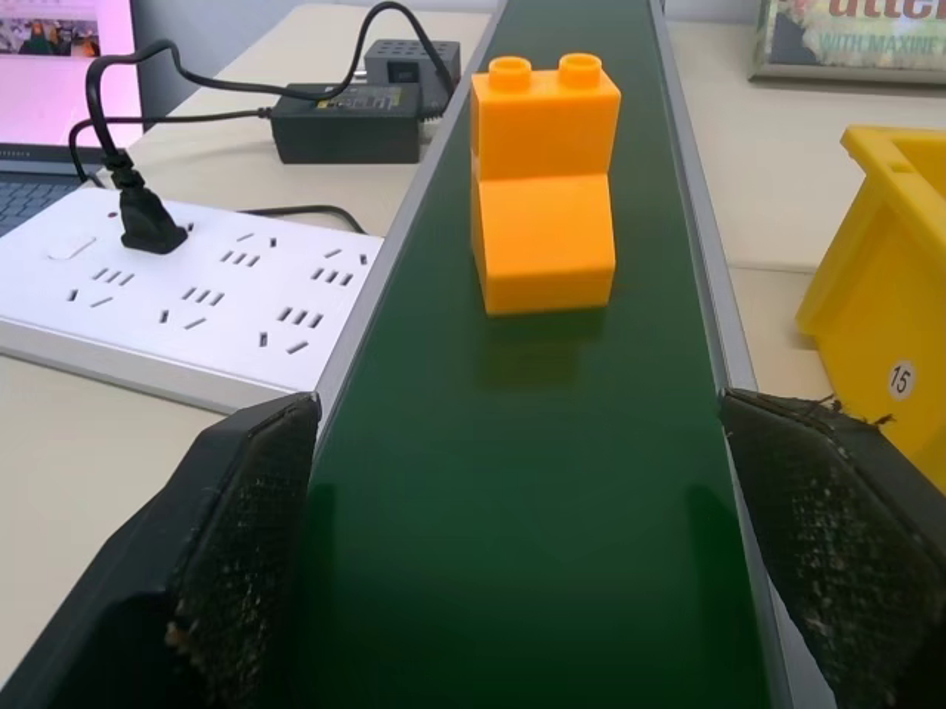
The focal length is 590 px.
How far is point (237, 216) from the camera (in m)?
0.26
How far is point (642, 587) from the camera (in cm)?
9.2
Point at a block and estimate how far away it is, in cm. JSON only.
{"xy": [543, 183], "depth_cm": 13.5}
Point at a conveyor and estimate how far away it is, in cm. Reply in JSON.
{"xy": [547, 486], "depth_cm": 10.6}
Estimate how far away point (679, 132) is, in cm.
21.3
